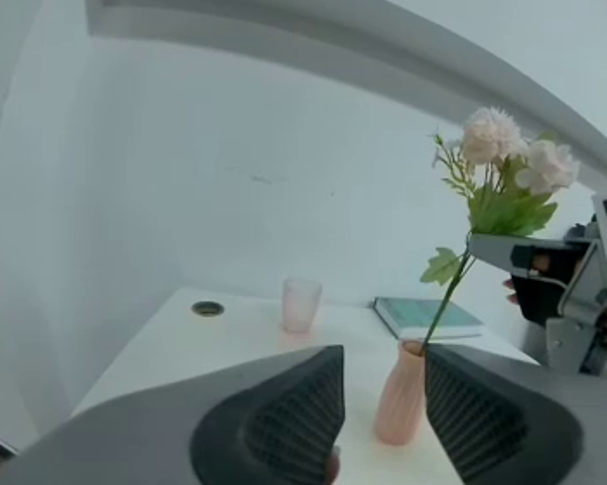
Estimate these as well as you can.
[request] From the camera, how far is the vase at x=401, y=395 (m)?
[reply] 0.267 meters
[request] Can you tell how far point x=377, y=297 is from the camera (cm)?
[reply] 69.8 centimeters
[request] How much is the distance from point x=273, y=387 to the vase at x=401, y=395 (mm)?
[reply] 253 millimeters
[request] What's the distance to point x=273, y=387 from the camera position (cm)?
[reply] 8.4 centimeters
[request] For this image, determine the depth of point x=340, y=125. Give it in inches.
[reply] 23.8 inches
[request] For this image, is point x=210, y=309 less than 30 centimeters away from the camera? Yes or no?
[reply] no
